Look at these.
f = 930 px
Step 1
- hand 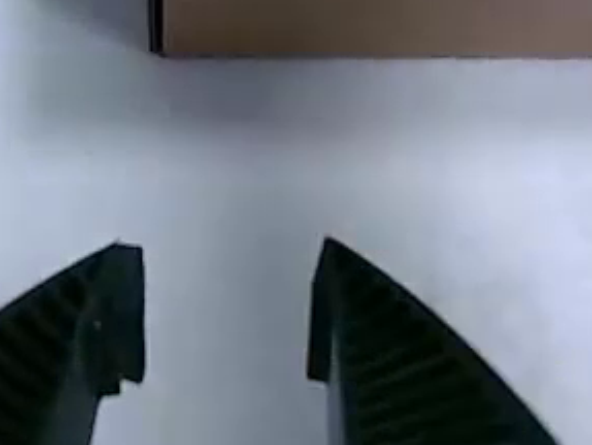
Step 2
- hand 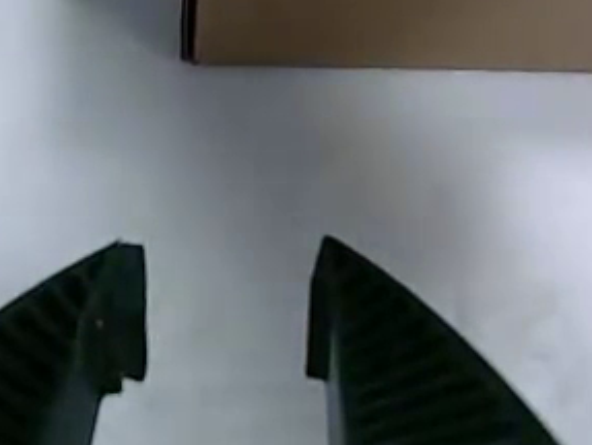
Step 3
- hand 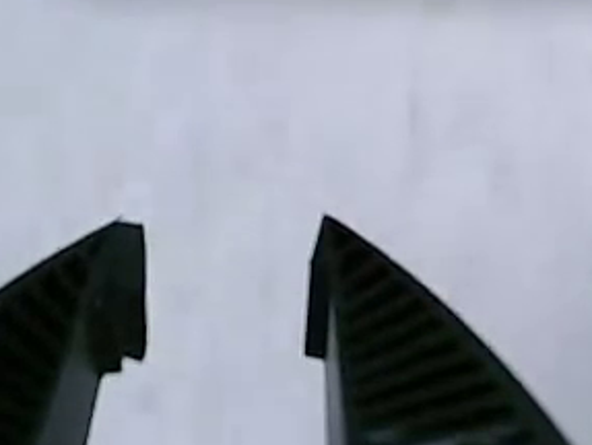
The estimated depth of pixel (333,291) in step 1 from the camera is 124 mm.
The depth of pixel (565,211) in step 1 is 223 mm.
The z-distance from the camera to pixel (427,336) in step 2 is 114 mm.
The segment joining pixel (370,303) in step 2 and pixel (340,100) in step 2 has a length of 117 mm.
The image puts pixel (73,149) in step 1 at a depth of 212 mm.
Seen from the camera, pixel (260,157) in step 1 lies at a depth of 218 mm.
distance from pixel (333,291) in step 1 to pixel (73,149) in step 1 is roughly 108 mm
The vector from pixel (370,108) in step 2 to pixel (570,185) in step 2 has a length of 49 mm.
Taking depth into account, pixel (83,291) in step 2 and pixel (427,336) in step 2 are 43 mm apart.
